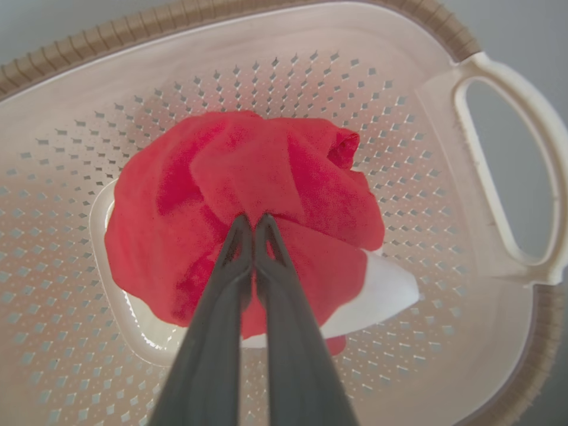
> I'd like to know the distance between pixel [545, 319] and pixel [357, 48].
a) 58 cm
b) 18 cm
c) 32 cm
b)
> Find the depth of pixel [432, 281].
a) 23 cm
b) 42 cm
a)
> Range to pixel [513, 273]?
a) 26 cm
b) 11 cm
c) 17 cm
c)
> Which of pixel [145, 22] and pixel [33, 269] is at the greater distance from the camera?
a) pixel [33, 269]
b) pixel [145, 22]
a)
